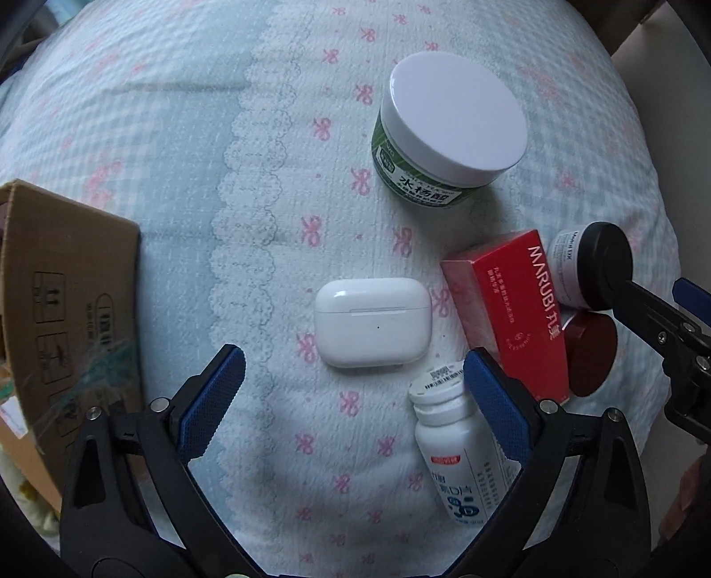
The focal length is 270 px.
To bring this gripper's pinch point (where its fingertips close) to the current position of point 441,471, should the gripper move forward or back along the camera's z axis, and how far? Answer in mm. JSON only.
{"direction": "back", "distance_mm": 24}

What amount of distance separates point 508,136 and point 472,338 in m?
0.103

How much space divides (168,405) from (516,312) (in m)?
0.139

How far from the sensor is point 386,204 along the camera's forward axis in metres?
0.142

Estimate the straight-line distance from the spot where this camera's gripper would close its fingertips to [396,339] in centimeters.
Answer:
2.1

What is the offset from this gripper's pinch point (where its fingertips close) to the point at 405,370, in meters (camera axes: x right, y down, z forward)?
(0.027, 0.018, 0.010)

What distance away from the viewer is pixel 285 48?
13.8cm

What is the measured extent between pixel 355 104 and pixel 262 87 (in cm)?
6.1

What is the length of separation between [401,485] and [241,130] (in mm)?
239

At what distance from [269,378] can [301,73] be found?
0.185 meters

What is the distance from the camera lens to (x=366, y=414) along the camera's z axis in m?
0.137

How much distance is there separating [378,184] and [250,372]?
0.124 meters

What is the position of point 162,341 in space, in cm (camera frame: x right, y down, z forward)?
(-11.7, 4.2, 13.1)

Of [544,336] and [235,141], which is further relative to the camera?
[235,141]

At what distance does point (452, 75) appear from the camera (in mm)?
94

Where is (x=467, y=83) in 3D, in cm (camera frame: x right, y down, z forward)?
(5.0, -8.5, 9.4)

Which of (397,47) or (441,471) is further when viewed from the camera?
(397,47)

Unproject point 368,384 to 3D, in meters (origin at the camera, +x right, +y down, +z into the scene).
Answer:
(0.007, 0.060, 0.138)

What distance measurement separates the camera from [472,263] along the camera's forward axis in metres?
0.105

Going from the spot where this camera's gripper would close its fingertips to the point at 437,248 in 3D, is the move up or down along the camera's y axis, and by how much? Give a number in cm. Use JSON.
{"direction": "up", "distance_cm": 4.8}

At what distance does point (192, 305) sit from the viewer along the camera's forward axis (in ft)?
0.439

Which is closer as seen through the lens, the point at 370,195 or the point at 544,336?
the point at 544,336

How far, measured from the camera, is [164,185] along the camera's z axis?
13.3cm

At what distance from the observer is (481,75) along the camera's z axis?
96 millimetres

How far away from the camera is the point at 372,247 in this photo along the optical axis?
0.461 ft
